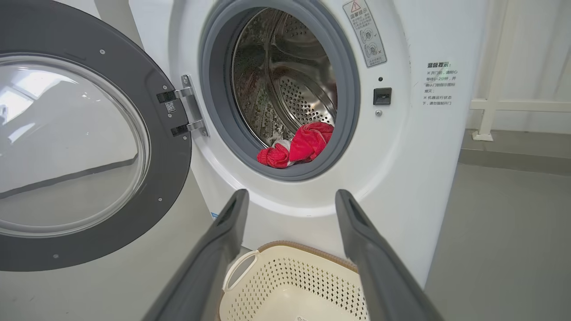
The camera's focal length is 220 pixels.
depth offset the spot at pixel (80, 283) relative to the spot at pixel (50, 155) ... 35.2 cm
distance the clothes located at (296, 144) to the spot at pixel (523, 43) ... 104.0 cm
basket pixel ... (290, 276)
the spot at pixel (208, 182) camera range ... 60.2 cm
